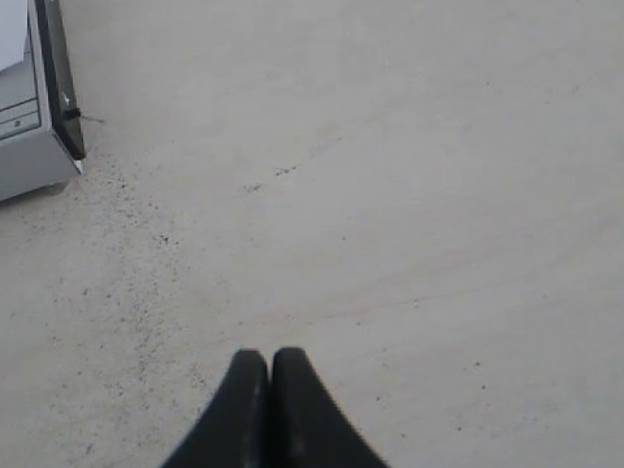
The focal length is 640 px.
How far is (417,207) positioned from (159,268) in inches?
4.18

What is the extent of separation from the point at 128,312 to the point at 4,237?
0.075 metres

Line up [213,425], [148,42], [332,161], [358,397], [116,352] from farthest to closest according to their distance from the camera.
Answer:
1. [148,42]
2. [332,161]
3. [116,352]
4. [358,397]
5. [213,425]

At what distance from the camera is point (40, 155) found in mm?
264

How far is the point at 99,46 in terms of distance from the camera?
1.108ft

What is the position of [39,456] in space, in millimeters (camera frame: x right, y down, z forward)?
(-95, 78, 221)

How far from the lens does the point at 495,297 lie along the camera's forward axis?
231mm

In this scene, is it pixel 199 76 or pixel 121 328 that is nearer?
pixel 121 328

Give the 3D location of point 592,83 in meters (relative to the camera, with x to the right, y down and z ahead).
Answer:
(0.117, -0.063, 0.277)

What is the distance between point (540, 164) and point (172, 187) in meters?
0.152

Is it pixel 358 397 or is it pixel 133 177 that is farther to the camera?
pixel 133 177

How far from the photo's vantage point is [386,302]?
23.5cm

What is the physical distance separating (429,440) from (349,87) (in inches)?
6.31

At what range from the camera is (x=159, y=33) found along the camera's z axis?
33.7 cm

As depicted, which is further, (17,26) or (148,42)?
(148,42)

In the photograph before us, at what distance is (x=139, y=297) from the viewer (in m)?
0.250

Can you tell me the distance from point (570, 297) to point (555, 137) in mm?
72

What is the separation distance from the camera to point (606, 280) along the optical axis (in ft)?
0.752

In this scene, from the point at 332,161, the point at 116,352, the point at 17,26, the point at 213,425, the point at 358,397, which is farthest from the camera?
the point at 17,26

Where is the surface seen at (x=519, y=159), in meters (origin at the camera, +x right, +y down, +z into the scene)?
(0.082, -0.030, 0.261)

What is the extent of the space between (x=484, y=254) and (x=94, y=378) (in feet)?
0.495

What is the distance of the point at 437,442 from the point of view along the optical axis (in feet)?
0.679

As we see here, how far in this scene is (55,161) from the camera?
270 mm
